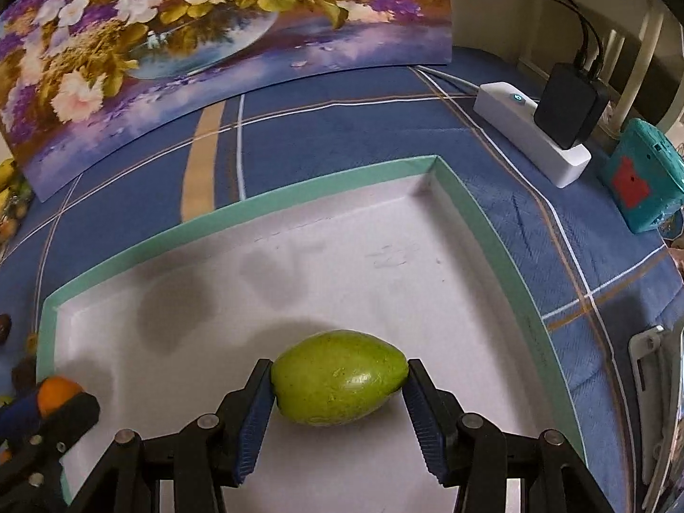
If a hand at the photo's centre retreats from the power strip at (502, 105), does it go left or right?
Left
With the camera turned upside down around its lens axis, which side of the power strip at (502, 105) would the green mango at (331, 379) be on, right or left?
Right
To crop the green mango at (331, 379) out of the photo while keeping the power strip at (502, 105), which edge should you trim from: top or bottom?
Bottom
